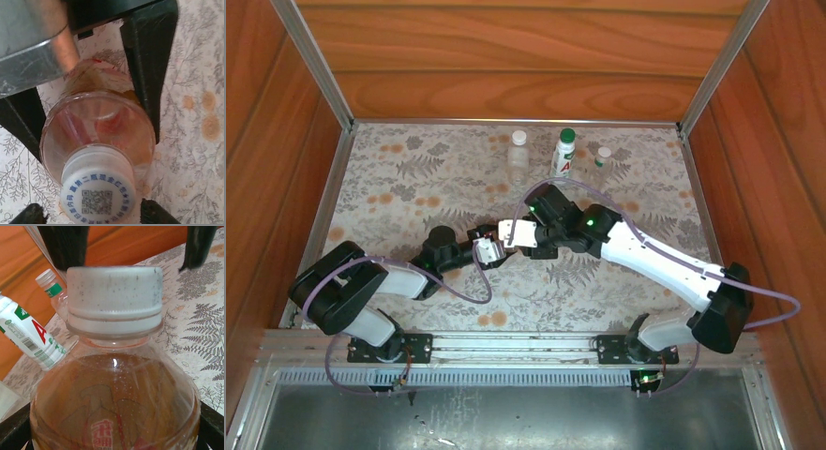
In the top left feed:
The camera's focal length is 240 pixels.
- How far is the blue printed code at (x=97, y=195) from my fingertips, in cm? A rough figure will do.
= 1
